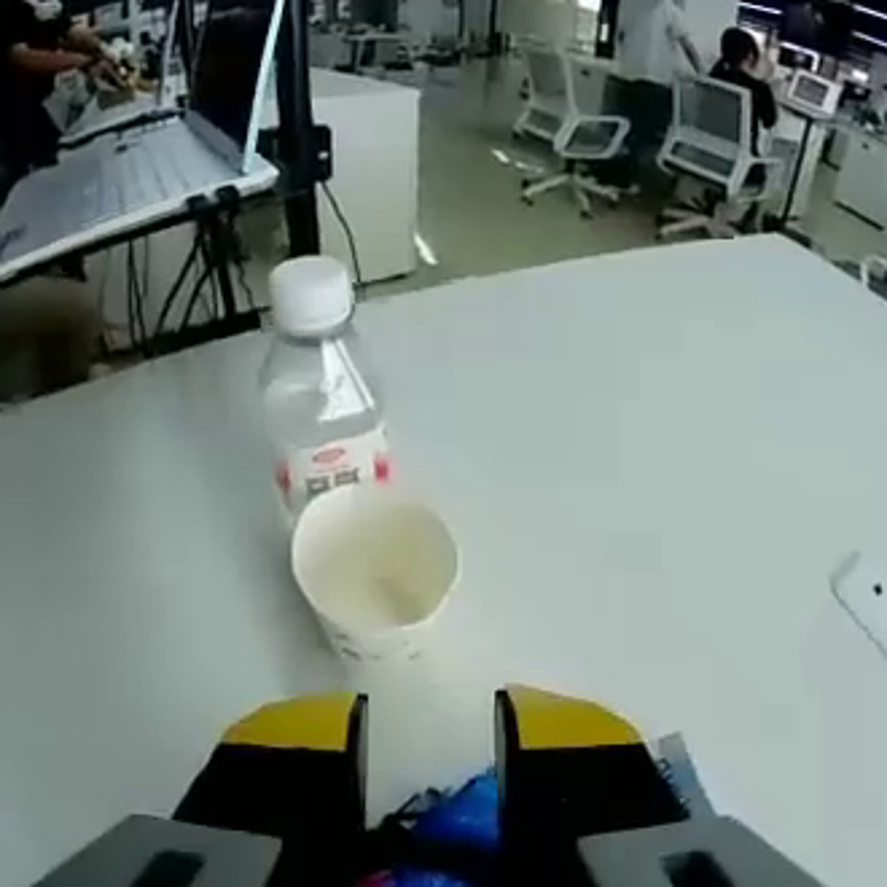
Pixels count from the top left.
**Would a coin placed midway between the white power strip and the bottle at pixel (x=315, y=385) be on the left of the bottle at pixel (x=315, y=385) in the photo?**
no

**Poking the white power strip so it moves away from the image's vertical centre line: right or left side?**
left

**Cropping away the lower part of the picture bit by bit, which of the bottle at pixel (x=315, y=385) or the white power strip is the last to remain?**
the bottle

